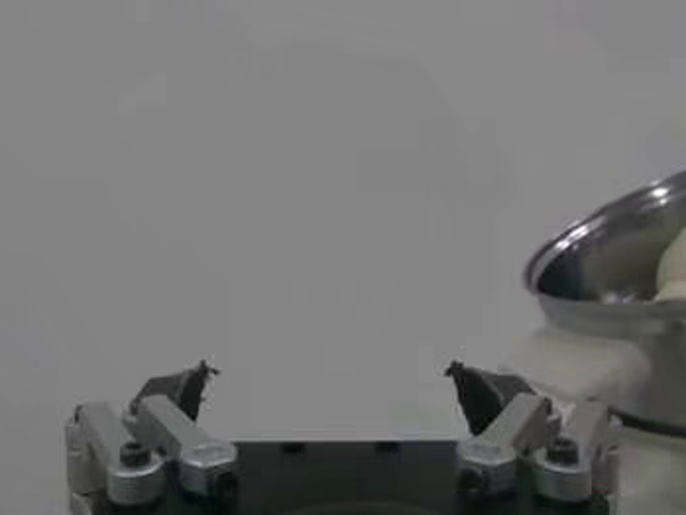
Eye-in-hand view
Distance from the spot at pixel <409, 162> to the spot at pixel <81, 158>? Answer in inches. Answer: About 12.5 inches.
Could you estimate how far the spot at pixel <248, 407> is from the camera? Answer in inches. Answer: About 25.9 inches.
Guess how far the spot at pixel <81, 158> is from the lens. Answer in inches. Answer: About 23.1 inches.
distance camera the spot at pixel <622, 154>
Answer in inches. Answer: About 27.1 inches.
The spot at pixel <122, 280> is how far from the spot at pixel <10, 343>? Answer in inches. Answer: About 4.8 inches.
